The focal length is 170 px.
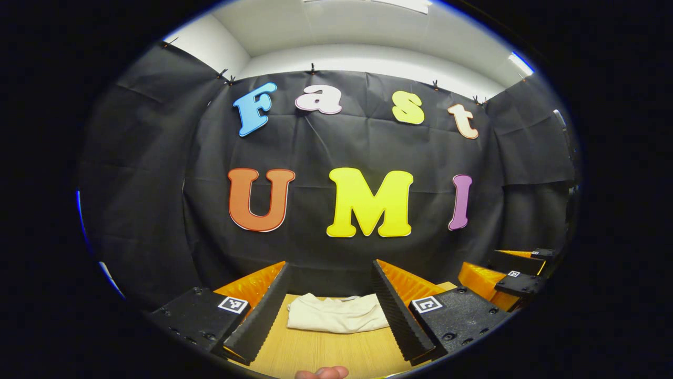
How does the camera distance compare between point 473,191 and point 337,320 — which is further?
point 473,191

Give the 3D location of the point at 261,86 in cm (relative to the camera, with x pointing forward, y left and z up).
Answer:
(64.9, 39.0, 64.0)

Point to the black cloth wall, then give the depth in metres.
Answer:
(336,221), 0.631 metres

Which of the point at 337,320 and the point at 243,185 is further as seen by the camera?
the point at 243,185

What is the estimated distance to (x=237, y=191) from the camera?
25.14 inches

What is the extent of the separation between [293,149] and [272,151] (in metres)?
0.09

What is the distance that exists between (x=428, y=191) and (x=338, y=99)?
620 mm

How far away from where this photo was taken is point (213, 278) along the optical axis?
57.7cm

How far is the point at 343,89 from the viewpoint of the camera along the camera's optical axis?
26.24 inches

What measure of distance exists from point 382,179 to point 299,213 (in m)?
0.36

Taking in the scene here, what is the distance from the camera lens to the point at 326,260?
62.7cm

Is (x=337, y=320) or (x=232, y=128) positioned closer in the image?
(x=337, y=320)

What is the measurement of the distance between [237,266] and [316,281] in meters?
0.37

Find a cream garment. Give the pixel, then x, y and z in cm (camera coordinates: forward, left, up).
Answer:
(336, 313), at (51.1, -0.4, -54.5)

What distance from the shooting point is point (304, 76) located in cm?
65.5

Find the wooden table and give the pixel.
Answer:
(326, 352)

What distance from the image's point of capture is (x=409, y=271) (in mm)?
632

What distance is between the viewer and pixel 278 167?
662mm

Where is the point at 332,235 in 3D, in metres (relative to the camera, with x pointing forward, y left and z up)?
(0.628, 0.014, -0.184)

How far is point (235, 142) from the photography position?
0.65 meters
